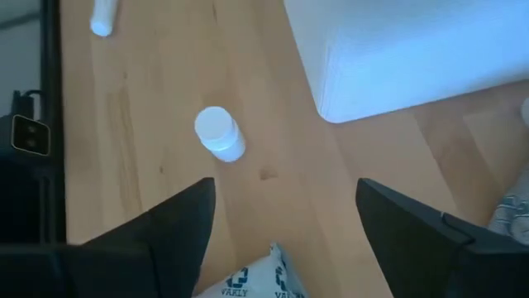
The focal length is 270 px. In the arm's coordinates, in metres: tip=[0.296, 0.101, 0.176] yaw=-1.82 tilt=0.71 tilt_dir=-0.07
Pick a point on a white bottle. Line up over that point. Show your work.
White bottle: at (220, 132)
Spot straight below the gripper: (300, 225)
Offset right in the picture ≈ -0.067 m
Offset up in the picture ≈ 0.076 m
Picture right, in the arm's axes = (cos(yaw), sin(yaw)) = (cos(-1.82), sin(-1.82)) = (-0.247, -0.969)
Picture up, in the arm's axes = (-sin(yaw), cos(yaw)) = (0.969, -0.247)
Move = offset right × picture right + offset up × picture up = -0.067 × (-0.247, -0.969) + 0.076 × (0.969, -0.247) = (0.090, 0.046) m
New position = tip + move = (0.296, 0.101) + (0.090, 0.046) = (0.386, 0.147) m
Length of the move = √(0.090² + 0.046²) = 0.101 m
Lined up already (within 0.02 m)? 0.101 ≥ 0.02, so no
